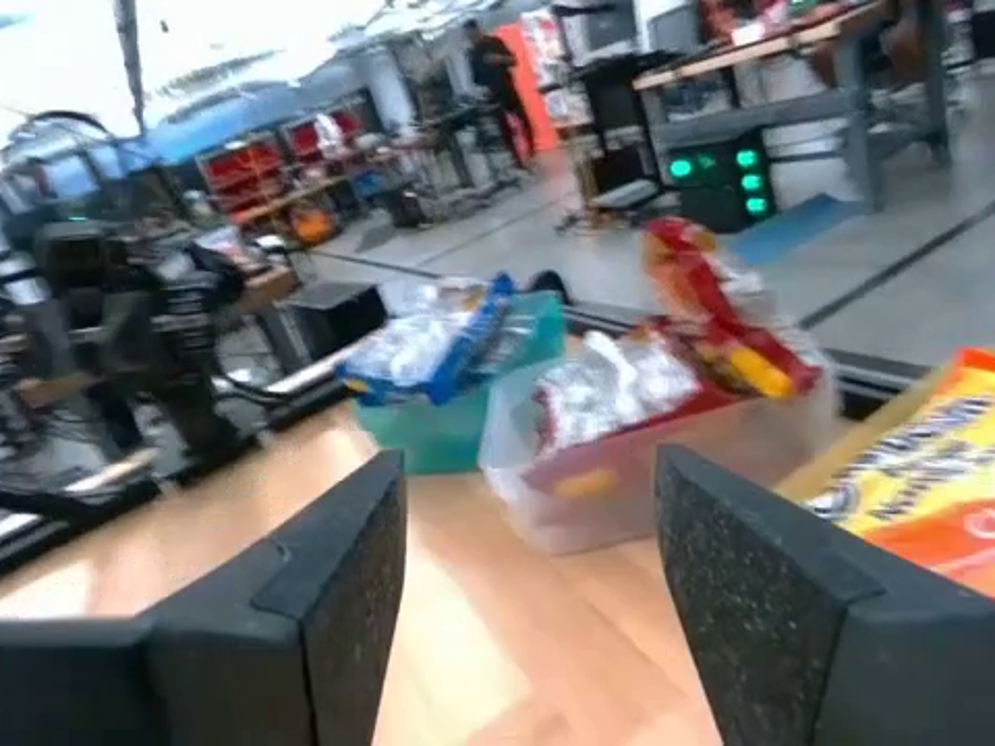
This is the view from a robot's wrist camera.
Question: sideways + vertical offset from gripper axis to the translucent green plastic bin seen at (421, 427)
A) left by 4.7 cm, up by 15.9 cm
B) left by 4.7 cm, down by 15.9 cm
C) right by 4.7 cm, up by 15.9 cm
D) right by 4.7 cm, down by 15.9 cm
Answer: B)

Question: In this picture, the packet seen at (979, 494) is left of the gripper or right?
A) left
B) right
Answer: B)

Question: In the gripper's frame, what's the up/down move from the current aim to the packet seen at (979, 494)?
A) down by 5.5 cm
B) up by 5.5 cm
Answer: A)

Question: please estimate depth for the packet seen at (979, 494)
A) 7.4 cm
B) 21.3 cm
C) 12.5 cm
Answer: B)

